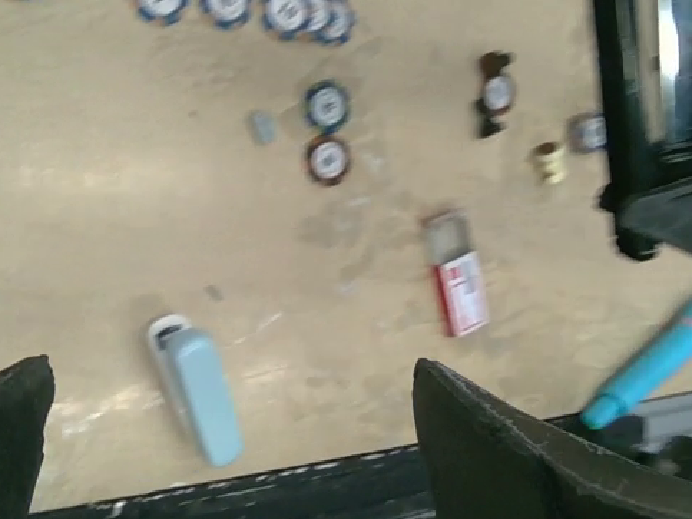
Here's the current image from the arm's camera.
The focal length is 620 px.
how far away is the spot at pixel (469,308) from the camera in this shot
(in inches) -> Its depth is about 21.7 in.
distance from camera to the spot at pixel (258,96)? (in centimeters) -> I'd estimate 44.2 cm.
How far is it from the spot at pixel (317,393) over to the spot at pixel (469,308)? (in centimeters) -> It comes to 15.6 cm.
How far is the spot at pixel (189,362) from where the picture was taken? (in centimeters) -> It's roughly 36.9 cm from the lens.
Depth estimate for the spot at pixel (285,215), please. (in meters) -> Approximately 0.461 m.
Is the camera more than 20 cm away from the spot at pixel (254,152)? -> Yes
